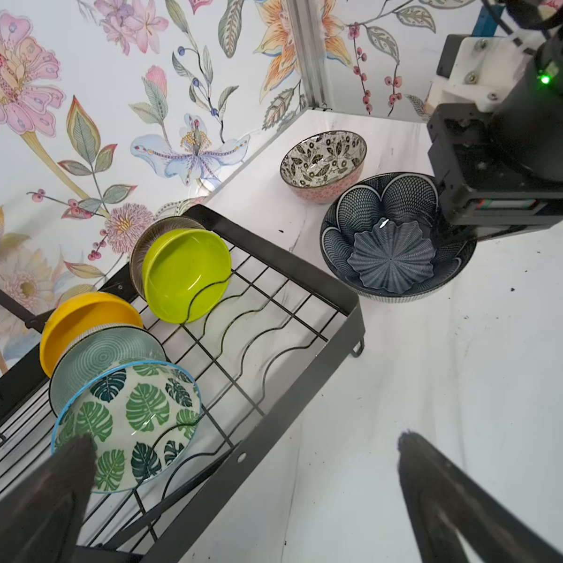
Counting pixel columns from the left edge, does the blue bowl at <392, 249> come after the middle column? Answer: yes
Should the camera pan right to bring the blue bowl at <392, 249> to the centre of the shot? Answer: yes
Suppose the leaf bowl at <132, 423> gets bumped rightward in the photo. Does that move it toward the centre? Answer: yes
